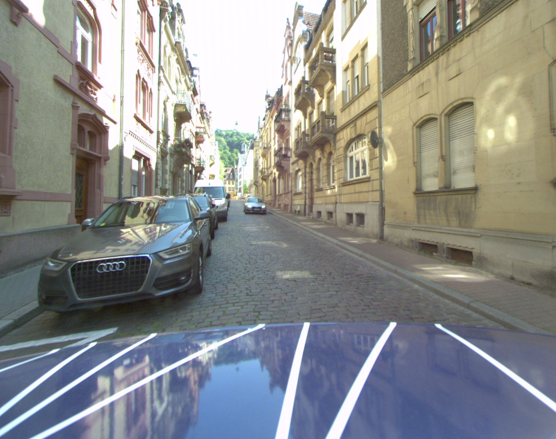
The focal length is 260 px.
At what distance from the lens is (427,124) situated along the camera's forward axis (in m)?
6.15

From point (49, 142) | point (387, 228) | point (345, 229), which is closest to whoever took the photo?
point (49, 142)

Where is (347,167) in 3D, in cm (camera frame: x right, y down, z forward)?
(324, -235, 1115)

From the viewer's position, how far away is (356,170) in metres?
11.5

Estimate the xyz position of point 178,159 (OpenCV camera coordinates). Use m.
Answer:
(-6.76, -4.22, 18.48)

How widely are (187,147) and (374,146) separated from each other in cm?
1532

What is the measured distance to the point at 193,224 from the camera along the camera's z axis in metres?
5.24

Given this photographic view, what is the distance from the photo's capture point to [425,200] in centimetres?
621

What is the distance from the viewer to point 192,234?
4.73 meters

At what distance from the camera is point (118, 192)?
1018 centimetres

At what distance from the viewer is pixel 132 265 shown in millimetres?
3333

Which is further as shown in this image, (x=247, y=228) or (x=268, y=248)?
(x=247, y=228)

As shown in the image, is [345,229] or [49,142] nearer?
[49,142]

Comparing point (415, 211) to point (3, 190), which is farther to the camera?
point (415, 211)

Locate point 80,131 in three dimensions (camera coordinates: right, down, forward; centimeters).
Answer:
(-567, -261, 798)

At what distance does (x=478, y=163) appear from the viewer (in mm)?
4642

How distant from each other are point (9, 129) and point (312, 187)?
13.9m

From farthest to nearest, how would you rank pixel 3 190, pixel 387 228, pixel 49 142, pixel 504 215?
pixel 387 228 → pixel 49 142 → pixel 3 190 → pixel 504 215

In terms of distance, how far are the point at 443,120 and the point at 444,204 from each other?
200cm

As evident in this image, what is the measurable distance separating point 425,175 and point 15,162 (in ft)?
30.2

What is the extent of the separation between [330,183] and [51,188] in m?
10.8

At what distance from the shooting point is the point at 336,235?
393 inches

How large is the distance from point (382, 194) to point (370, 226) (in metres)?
1.27
